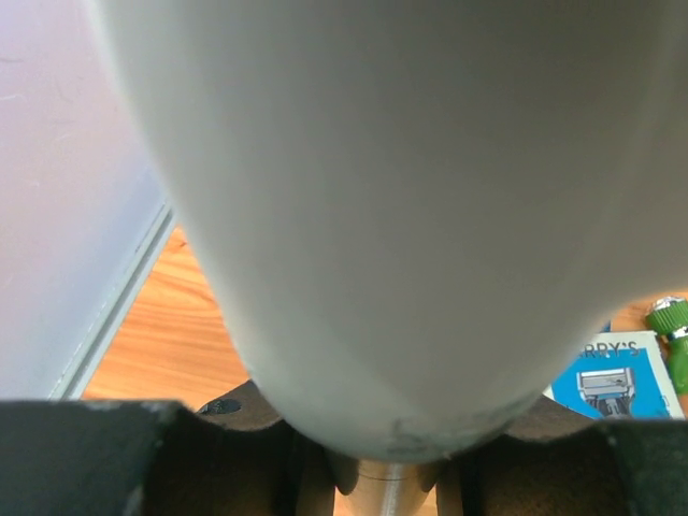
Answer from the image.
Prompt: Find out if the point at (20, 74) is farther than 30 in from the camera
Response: Nope

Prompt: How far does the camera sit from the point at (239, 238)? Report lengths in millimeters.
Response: 53 mm

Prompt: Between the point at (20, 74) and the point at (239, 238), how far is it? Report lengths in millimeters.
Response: 428 mm

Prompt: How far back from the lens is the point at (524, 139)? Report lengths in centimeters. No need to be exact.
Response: 4 cm

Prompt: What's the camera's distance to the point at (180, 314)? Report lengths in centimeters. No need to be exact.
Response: 45 cm

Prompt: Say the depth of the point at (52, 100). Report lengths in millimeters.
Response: 413 mm

